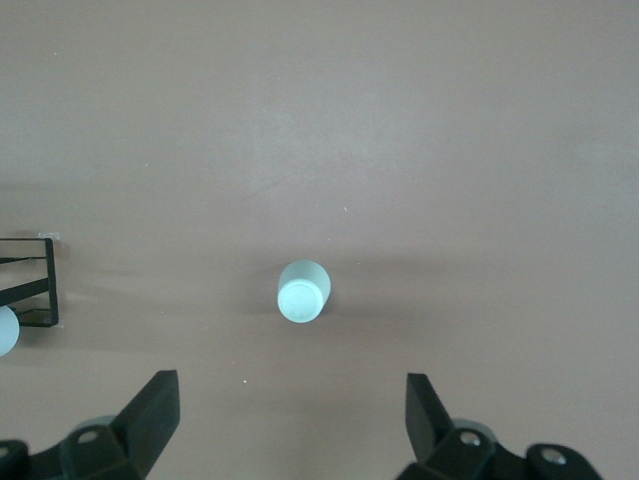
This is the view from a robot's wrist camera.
Distance between end-effector fingertips and the light blue cup at (305, 282)?
[A] 484 mm [B] 312 mm
=> [B] 312 mm
